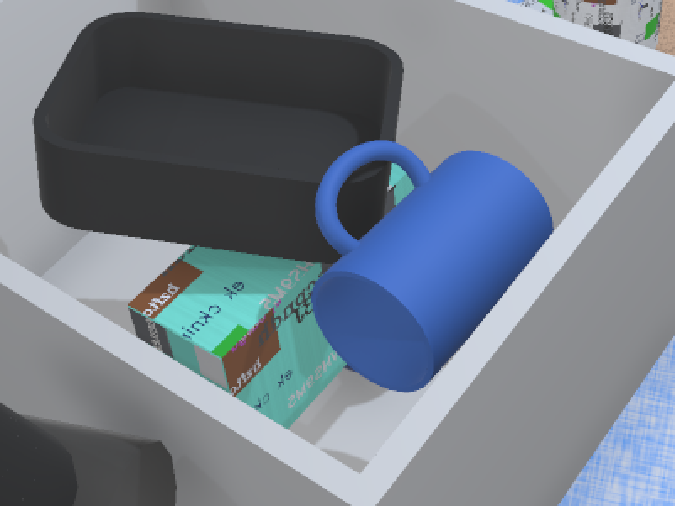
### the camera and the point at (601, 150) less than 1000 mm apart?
yes

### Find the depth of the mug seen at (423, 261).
563 mm

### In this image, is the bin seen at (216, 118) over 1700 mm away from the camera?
no

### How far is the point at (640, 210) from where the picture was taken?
625 mm

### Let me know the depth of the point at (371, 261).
562 mm

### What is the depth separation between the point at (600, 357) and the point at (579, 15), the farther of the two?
185 mm

